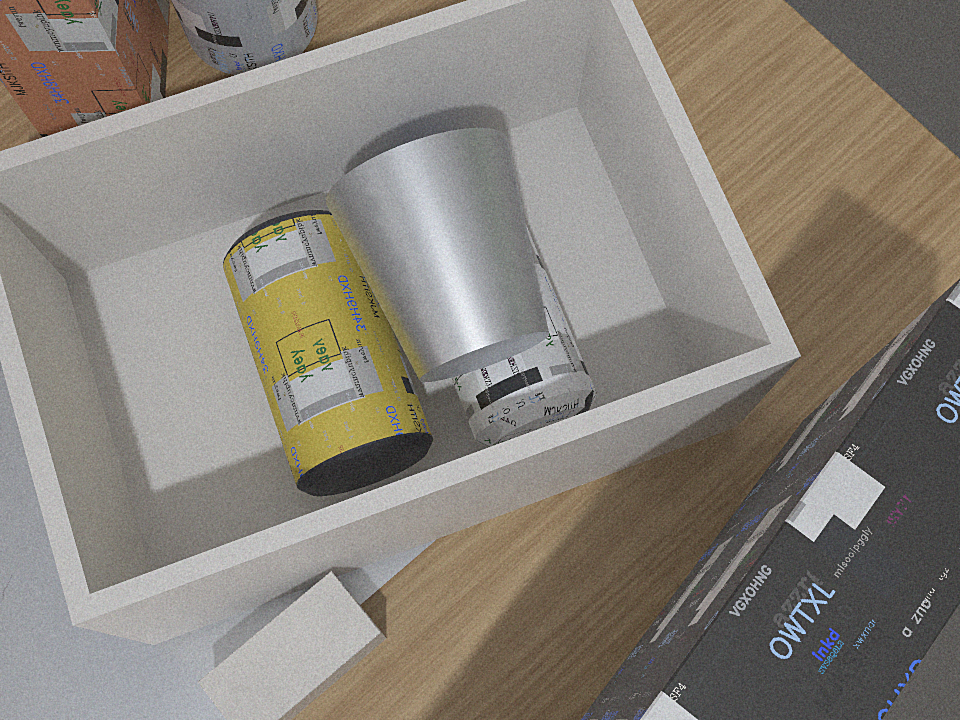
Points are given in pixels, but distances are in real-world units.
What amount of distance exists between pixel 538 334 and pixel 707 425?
0.355 ft

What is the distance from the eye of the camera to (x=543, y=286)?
0.558m

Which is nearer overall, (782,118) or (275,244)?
(275,244)

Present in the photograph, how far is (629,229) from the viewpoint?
62.1 centimetres

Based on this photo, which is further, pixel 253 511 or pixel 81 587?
pixel 253 511

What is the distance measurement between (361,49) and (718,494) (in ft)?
0.884

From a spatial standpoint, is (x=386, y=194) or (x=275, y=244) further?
(x=275, y=244)

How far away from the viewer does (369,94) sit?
55.1 cm

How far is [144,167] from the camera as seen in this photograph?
0.538 m

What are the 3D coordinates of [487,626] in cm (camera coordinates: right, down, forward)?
(0.4, 12.6, 56.5)

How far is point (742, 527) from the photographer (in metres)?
0.489

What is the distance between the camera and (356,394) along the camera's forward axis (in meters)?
0.526

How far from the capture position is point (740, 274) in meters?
0.489

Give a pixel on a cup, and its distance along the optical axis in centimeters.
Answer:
(445, 249), 47.8 centimeters

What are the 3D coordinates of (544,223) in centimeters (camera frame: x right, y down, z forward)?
(3.4, -7.1, 62.1)

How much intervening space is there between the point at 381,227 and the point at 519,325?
0.069 metres

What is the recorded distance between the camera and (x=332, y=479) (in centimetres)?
53.7

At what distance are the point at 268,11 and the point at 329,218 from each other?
4.62 inches
